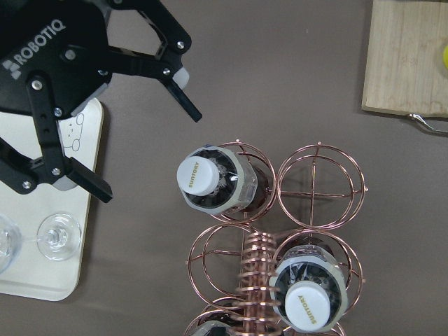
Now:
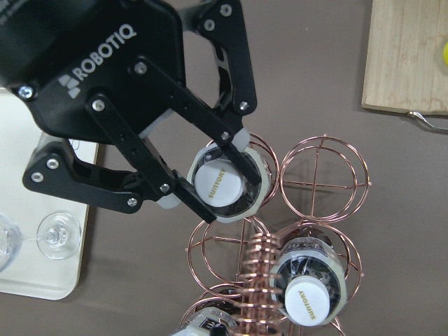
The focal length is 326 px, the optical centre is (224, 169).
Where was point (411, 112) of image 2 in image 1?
[411, 114]
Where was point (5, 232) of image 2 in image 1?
[5, 233]
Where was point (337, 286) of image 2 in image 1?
[337, 291]
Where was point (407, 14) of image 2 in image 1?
[407, 16]
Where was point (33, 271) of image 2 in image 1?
[34, 272]
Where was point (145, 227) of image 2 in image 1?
[145, 228]
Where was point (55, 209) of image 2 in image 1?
[55, 210]
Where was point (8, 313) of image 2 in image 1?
[8, 314]
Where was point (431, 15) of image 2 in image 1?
[431, 18]
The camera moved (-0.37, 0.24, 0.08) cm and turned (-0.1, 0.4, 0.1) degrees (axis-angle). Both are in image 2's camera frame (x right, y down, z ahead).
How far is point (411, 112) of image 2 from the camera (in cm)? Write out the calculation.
In image 1: (411, 114)
Lens distortion: small
With the camera's turn undone = (411, 114) rotated by (0.1, -0.4, -0.1) degrees = (408, 113)
Shift in x = 408 - 411 = -3 px, too small to triangulate
Depth ~ 43.7 cm
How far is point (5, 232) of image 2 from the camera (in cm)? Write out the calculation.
In image 1: (5, 233)
Lens distortion: small
With the camera's turn undone = (5, 233) rotated by (0.1, -0.4, -0.1) degrees = (2, 233)
Shift in x = 2 - 5 = -3 px, too small to triangulate
Depth ~ 36.1 cm
